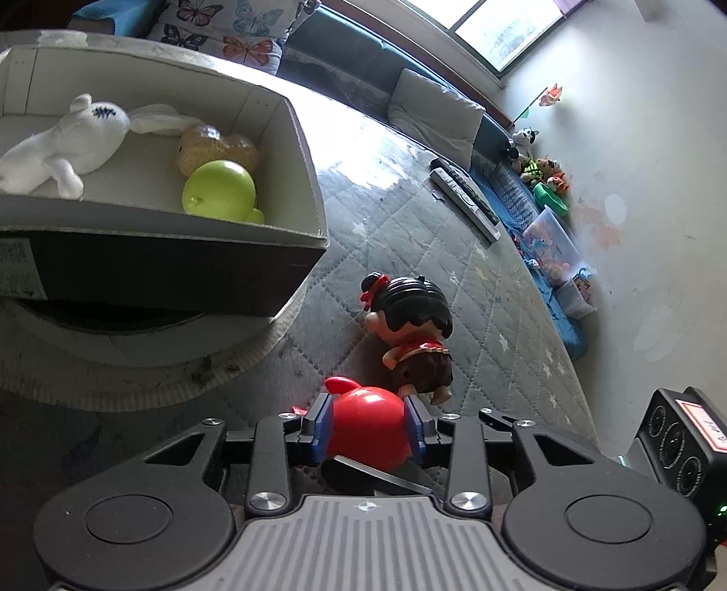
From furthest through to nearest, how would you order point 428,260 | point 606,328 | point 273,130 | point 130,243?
1. point 606,328
2. point 428,260
3. point 273,130
4. point 130,243

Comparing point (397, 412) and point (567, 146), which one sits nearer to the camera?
point (397, 412)

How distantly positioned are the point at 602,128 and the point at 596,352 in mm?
1495

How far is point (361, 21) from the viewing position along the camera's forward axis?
160.8 centimetres

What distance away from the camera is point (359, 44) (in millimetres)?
1474

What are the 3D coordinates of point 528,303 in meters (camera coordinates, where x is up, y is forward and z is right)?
(-0.009, 0.508, 0.264)

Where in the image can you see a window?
(500, 30)

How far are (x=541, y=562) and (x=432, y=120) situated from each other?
2.056 m

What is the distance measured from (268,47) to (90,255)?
4.947 ft

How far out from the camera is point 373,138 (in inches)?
20.42

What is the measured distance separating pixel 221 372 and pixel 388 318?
0.115 metres

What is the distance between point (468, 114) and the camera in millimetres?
1790

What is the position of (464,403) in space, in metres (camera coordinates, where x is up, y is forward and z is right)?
(-0.092, 0.276, 0.087)

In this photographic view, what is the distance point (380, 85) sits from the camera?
5.532ft

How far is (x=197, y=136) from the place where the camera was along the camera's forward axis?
0.216 metres

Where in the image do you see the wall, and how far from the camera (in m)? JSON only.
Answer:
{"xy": [606, 163], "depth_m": 1.697}

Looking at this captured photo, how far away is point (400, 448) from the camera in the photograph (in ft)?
0.526

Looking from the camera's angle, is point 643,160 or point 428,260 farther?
point 643,160

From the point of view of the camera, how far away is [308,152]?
0.231 m
